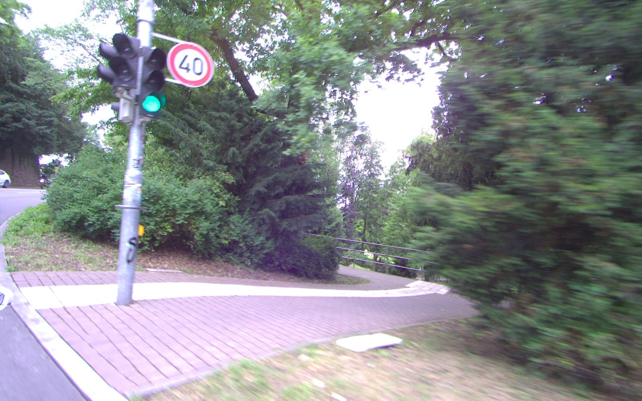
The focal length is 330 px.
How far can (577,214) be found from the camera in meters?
2.63

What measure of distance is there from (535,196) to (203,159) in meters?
8.64

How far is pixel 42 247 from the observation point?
6304mm

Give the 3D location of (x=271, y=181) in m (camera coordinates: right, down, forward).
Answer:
(-1.49, -0.78, 9.61)

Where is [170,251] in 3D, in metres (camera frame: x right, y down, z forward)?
(-3.70, 0.99, 8.00)

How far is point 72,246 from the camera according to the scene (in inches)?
264

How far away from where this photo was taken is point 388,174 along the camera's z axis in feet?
145

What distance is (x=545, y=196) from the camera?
9.38 ft

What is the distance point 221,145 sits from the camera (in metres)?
9.31

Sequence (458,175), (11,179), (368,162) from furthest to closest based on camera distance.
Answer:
(368,162) → (11,179) → (458,175)

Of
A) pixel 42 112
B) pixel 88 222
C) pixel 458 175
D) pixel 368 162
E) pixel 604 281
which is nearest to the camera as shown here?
pixel 604 281

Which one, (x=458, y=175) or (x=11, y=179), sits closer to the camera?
(x=458, y=175)

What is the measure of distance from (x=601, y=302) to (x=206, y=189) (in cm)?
839

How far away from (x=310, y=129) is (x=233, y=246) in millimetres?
4324

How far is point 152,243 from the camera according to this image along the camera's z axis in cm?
757

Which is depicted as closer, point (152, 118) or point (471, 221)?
point (471, 221)

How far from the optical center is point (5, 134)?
28478 mm

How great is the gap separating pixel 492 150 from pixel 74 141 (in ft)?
156

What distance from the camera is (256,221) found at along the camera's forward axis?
9.96 metres

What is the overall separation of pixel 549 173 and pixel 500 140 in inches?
19.4

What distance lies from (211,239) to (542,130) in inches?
276

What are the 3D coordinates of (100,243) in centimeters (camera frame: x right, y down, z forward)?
(-492, 73, 733)

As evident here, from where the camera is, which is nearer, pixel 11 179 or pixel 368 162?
pixel 11 179
